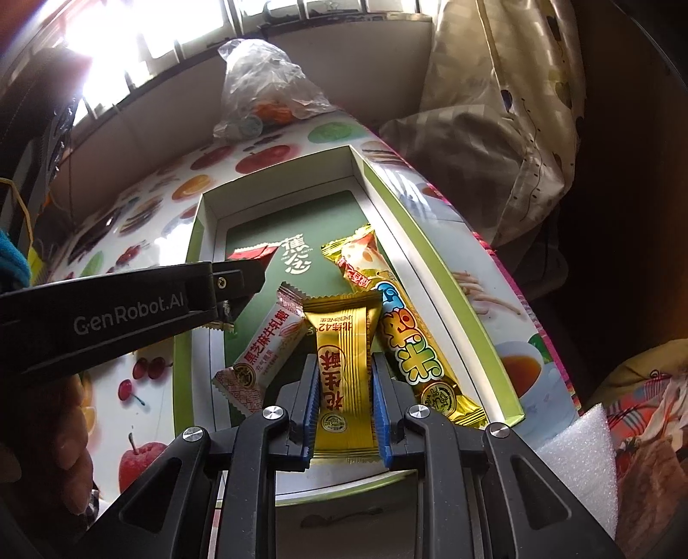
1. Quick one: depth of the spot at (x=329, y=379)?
Around 0.10 meters.
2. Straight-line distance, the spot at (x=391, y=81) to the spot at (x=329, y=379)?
Around 0.66 meters.
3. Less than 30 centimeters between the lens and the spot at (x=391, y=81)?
No.
